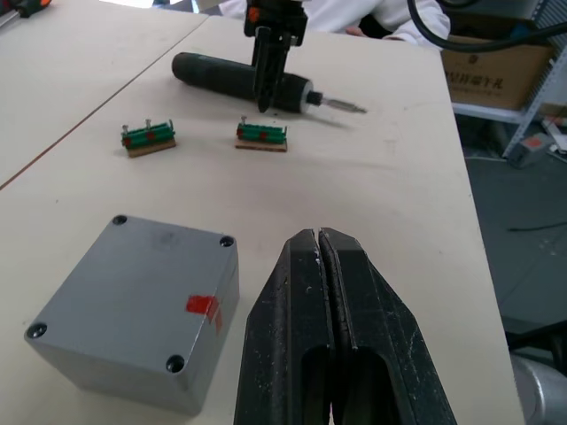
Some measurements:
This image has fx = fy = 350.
To fit around the grey box near [133, 327], the fingers should spread 3.3 inches.
